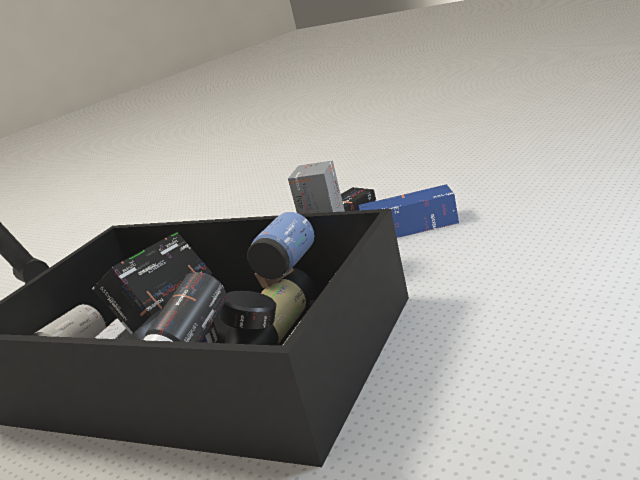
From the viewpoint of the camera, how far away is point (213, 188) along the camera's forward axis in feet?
6.559

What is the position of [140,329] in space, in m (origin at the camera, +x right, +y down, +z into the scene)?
(-0.283, 0.141, 1.016)

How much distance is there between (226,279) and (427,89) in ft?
5.292

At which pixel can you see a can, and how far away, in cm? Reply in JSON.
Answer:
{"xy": [248, 310], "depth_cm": 94.2}

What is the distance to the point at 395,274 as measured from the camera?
41.66 inches

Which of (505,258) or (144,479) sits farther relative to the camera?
(505,258)

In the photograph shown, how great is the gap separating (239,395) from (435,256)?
571 millimetres

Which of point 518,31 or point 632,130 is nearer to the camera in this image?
point 632,130

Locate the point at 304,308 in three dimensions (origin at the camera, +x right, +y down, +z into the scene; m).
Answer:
(-0.027, 0.120, 1.130)

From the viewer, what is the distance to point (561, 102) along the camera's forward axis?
1978 mm

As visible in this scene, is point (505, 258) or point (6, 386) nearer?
point (6, 386)

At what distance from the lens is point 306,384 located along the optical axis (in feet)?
2.504

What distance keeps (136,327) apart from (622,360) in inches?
26.89

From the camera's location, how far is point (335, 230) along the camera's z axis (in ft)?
3.591

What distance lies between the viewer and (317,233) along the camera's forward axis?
1.112 m

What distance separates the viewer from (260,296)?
3.286ft

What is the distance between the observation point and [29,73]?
426.9 centimetres

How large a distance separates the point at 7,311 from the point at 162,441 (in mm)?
385
